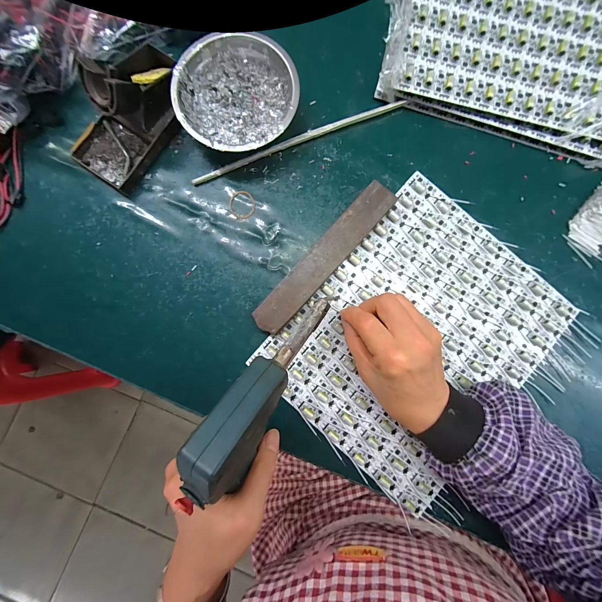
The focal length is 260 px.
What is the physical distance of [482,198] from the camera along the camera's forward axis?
0.996 ft

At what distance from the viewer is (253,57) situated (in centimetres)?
28.4

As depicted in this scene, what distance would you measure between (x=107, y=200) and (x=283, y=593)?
15.90 inches

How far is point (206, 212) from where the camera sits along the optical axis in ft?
0.96

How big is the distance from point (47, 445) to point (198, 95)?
1315 millimetres

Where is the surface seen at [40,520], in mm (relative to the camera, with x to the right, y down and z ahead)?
(-1044, 878, 1050)

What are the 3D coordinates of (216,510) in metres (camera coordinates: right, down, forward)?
(-0.059, 0.146, 0.183)

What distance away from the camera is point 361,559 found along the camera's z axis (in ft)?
0.68

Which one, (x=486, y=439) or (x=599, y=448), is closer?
(x=486, y=439)

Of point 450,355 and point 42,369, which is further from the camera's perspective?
point 42,369

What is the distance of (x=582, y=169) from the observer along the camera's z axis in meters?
0.31

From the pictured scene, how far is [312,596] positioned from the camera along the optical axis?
192 millimetres

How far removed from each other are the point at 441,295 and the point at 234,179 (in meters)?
0.27

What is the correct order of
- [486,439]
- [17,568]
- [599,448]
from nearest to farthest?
1. [486,439]
2. [599,448]
3. [17,568]

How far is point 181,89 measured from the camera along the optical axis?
269mm

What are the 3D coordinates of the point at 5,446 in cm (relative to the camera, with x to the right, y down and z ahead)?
(-112.4, 55.2, 99.6)

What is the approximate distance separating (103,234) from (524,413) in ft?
1.49

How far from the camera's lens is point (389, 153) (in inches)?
11.93

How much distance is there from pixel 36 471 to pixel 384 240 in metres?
1.47

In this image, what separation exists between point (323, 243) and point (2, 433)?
4.947 ft

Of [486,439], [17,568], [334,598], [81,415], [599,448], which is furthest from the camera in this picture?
[17,568]

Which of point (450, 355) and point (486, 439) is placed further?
point (450, 355)

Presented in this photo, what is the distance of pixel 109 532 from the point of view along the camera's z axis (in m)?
1.06
